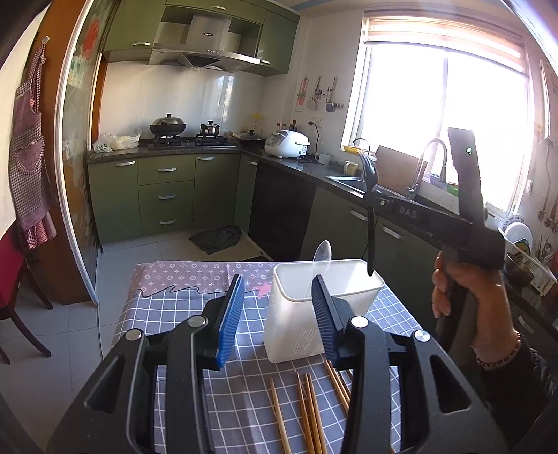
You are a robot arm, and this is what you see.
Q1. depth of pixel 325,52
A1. ~143.5 centimetres

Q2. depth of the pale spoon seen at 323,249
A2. ~27.2 centimetres

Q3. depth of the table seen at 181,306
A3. ~34.9 centimetres

